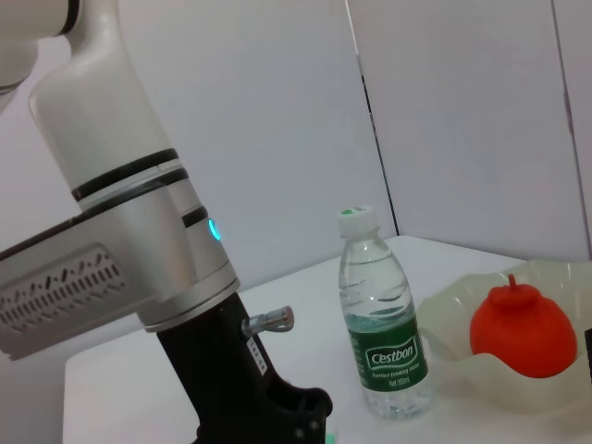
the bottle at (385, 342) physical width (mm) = 58
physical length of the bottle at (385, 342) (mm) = 179
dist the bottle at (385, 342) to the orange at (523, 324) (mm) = 122
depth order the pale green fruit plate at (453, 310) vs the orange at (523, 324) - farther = pale green fruit plate
